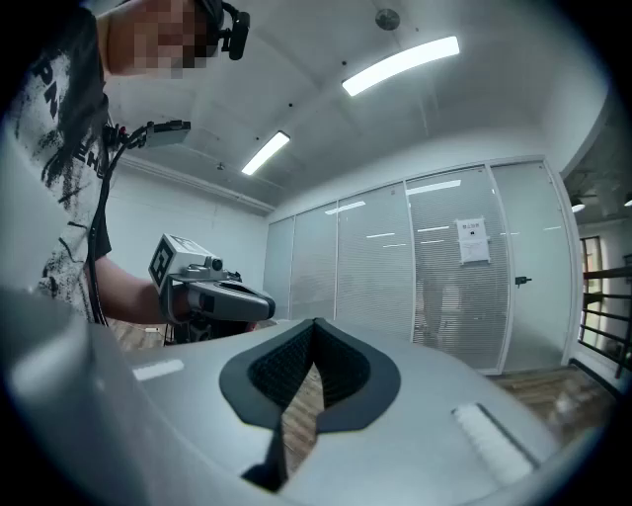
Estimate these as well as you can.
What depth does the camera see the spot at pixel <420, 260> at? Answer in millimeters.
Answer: 1484 millimeters
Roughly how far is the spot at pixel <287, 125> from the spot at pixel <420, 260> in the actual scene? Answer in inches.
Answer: 111.4 inches
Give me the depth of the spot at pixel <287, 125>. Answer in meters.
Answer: 2.084 meters
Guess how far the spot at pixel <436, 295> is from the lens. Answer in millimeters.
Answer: 1308 millimeters
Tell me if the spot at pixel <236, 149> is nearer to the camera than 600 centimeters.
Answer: yes
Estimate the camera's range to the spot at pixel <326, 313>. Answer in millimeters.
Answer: 2164 millimeters
